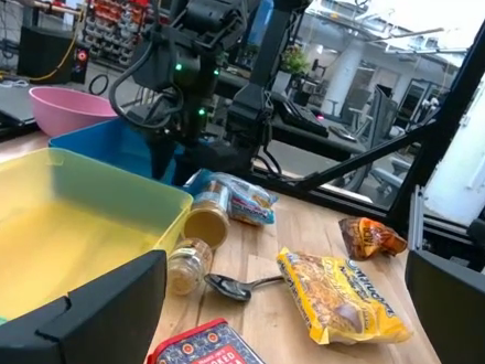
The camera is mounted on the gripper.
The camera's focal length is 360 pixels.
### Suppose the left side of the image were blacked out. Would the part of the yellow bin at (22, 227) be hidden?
Yes

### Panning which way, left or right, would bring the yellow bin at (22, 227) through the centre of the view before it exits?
Left

